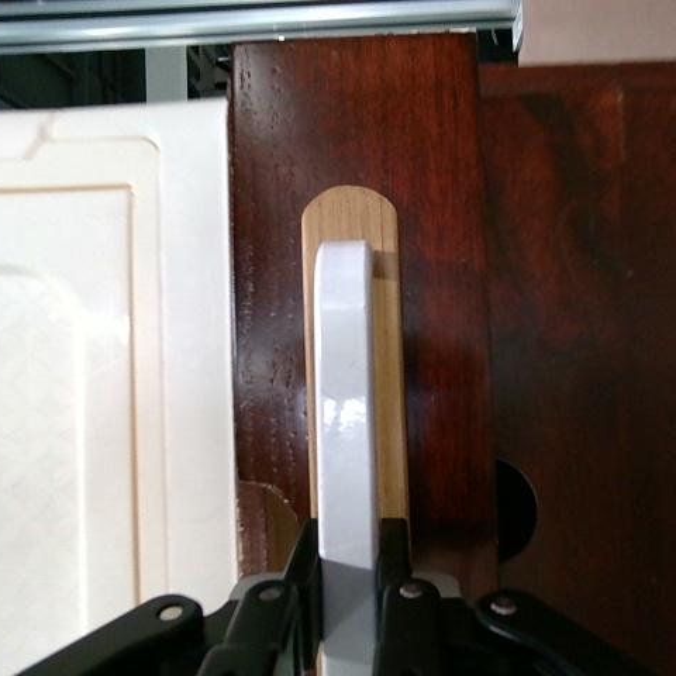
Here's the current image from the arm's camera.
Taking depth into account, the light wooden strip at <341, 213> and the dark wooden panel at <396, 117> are 35 mm apart.
